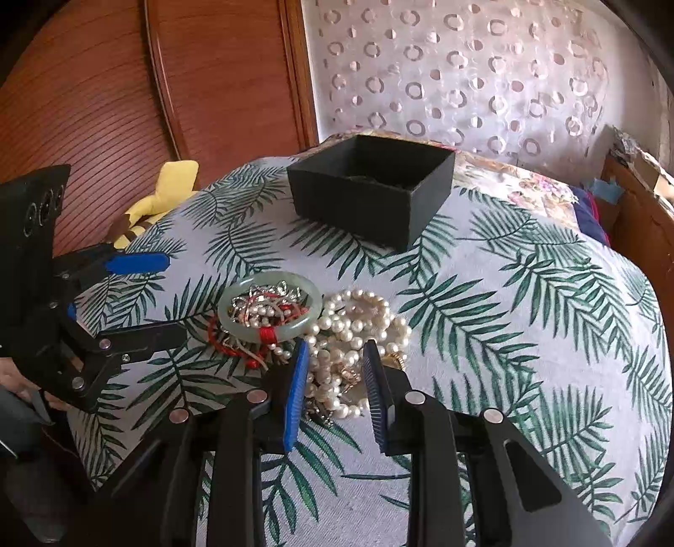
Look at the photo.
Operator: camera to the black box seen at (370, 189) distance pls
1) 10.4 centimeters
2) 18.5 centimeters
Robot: 2) 18.5 centimeters
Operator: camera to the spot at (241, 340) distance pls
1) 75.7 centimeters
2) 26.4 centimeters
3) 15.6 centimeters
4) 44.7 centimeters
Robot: 3) 15.6 centimeters
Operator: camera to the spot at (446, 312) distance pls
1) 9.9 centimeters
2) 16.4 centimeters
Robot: 2) 16.4 centimeters
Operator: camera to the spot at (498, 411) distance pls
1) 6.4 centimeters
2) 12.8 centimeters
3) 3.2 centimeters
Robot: 1) 6.4 centimeters
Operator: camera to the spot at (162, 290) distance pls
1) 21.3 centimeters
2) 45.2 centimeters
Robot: 1) 21.3 centimeters
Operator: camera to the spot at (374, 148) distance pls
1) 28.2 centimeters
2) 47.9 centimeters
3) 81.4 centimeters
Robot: 1) 28.2 centimeters
